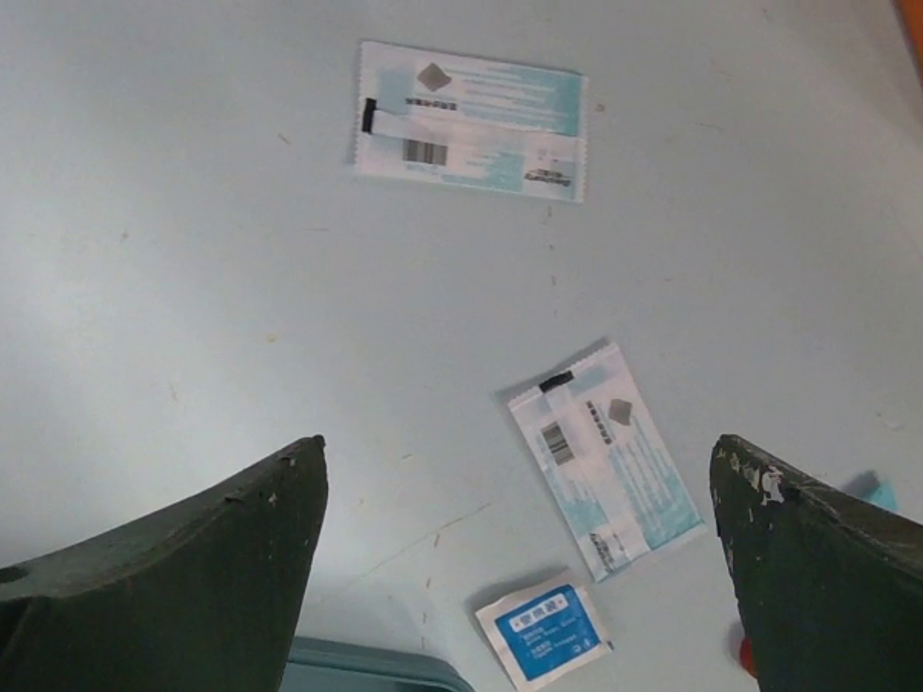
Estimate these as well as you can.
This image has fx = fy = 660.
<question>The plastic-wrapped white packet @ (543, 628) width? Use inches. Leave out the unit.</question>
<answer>1.9</answer>
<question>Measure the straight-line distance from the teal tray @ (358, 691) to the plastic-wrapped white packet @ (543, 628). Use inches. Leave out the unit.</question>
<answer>3.3</answer>
